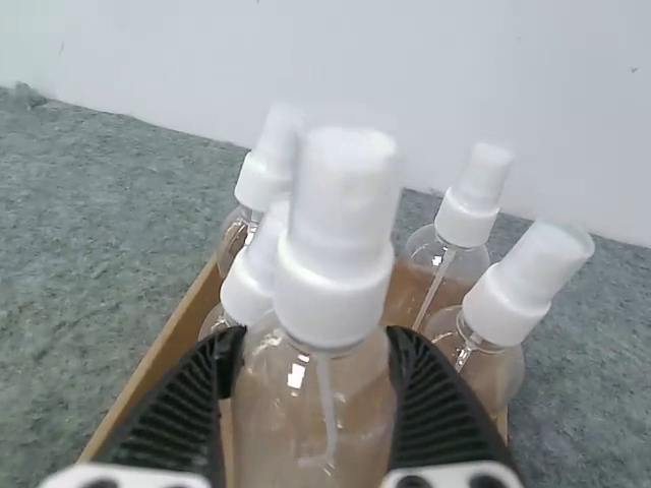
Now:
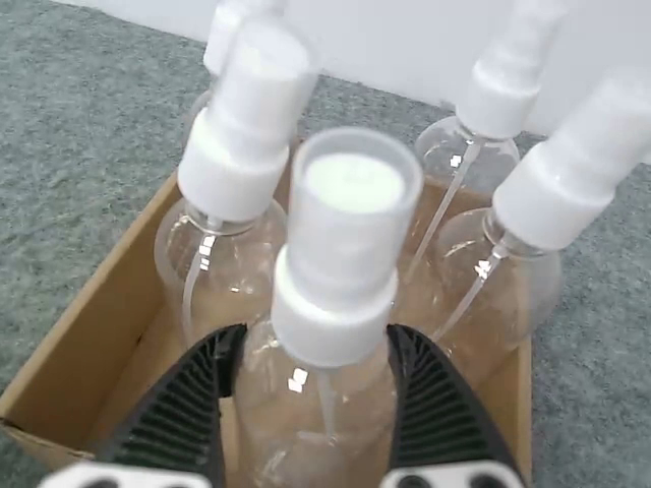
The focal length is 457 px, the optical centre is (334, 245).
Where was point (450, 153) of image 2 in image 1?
[432, 254]
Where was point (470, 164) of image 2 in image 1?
[448, 265]
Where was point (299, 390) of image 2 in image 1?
moved
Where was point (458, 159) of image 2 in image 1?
[439, 259]
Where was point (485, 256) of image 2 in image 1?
[460, 347]
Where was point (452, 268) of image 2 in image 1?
hidden
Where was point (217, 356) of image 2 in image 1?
on the gripper
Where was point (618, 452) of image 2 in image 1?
out of view
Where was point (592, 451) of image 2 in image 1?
out of view
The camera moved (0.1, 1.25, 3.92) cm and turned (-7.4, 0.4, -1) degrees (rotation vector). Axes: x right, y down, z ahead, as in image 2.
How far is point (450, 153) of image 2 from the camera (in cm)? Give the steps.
Match in image 1: (432, 254)
Lens distortion: small
Without the rotation = (432, 254) rotated by (7.4, -0.4, 1) degrees = (430, 197)
Parallax in y = 197 - 153 = 44 px
Pixels from centre = 197 - 245 = -48 px
Depth = (focal length * move down - pixels from centre * move ahead) / parallax = (457 * 1.25 - (-48) * 3.92) / 44 = (571.25 - (-188.16)) / 44 = 759.41 / 44 = 17.3 cm
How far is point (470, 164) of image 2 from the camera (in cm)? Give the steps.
Match in image 1: (448, 265)
Lens distortion: small
Without the rotation = (448, 265) rotated by (7.4, -0.4, 1) degrees = (445, 208)
Parallax in y = 208 - 164 = 44 px
Pixels from centre = 208 - 245 = -37 px
Depth = (focal length * move down - pixels from centre * move ahead) / parallax = (457 * 1.25 - (-37) * 3.92) / 44 = (571.25 - (-145.04)) / 44 = 716.29 / 44 = 16.3 cm
